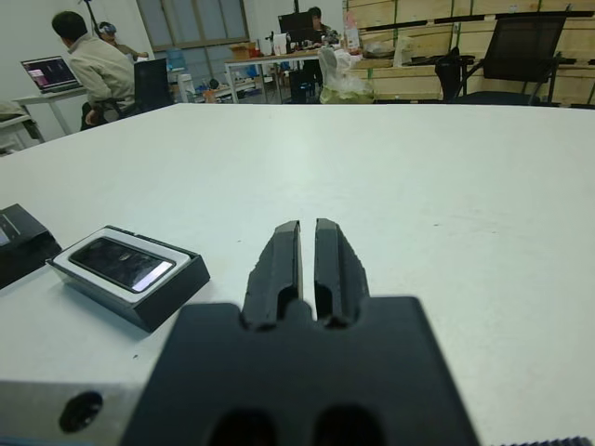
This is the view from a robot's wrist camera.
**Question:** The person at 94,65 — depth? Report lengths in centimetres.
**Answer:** 179 centimetres

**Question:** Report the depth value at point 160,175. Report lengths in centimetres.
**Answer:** 37 centimetres

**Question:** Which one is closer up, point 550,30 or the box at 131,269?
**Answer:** the box at 131,269

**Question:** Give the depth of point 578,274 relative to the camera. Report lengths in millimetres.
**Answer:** 161 millimetres

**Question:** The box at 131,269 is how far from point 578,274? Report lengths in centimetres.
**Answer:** 27 centimetres

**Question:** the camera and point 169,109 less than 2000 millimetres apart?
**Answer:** yes

